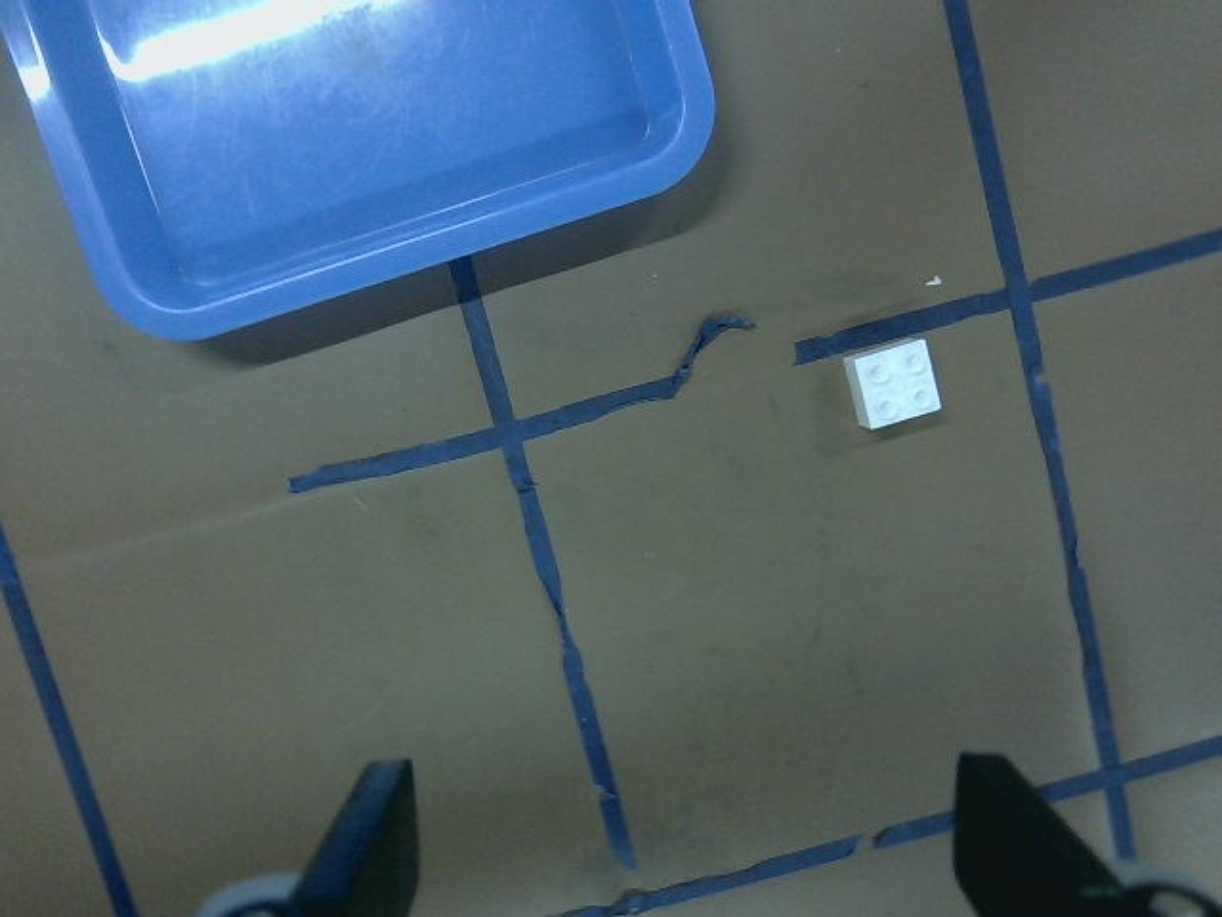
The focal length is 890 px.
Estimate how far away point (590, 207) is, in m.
0.363
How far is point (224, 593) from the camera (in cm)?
41.0
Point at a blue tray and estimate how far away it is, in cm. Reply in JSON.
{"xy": [270, 157], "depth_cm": 38.8}
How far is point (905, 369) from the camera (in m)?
0.383
